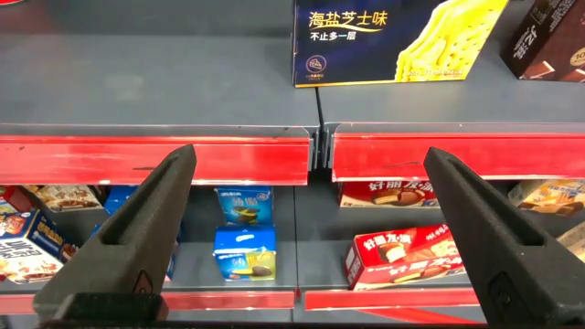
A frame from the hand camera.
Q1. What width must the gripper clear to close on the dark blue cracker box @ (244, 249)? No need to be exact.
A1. 9cm

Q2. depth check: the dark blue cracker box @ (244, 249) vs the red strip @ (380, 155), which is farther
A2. The more distant is the dark blue cracker box.

